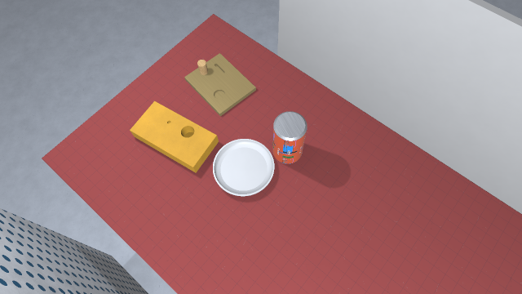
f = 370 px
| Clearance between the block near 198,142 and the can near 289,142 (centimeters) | 12.6 cm |
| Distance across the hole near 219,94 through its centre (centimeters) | 2.7 cm |
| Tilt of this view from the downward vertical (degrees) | 26° |
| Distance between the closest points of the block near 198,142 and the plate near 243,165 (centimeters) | 1.9 cm |
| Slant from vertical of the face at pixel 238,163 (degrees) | 90° |
